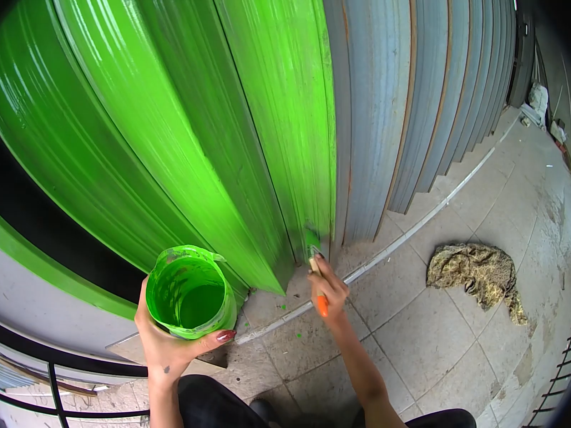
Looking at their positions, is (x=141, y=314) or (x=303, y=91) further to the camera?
(x=303, y=91)

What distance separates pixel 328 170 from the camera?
0.319 m

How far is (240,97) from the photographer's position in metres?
0.246

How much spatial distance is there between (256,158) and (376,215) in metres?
0.396

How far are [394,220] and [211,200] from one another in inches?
26.45

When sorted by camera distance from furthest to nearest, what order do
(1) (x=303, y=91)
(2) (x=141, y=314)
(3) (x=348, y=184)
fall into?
(3) (x=348, y=184) → (1) (x=303, y=91) → (2) (x=141, y=314)

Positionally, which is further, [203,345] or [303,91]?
[303,91]

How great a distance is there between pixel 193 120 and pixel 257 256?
280 millimetres

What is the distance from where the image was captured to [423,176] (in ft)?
2.123

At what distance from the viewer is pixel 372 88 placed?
0.293 meters

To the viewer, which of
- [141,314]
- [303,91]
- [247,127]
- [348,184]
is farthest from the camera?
[348,184]

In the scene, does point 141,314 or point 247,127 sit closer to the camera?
point 141,314

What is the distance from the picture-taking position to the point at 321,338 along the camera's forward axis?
1.843ft

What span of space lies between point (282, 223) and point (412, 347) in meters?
0.549

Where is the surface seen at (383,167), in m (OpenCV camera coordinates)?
(0.209, -0.100, 0.429)

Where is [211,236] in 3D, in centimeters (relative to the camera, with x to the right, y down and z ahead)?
(-13.5, 4.1, 38.3)

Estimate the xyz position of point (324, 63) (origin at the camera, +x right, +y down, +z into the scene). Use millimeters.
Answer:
(43, -158, 190)

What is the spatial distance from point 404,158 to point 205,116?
1.689 feet

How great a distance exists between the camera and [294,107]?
25.2cm

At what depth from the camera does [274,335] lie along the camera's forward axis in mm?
586

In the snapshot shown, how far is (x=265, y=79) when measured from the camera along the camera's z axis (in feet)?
0.750

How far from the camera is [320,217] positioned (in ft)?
1.396

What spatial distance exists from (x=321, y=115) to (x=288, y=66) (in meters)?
0.073
